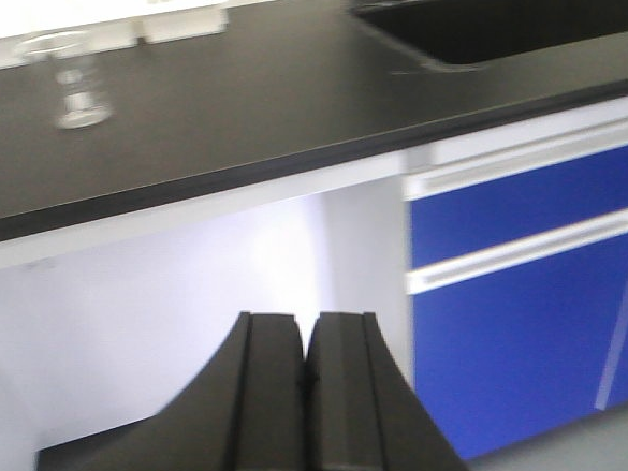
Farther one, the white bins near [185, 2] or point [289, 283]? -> Point [289, 283]
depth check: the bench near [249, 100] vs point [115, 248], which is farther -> Point [115, 248]
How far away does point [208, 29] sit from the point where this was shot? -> 36.8 inches
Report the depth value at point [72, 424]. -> 42.0 inches
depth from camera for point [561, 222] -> 28.2 inches
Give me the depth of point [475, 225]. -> 26.4 inches
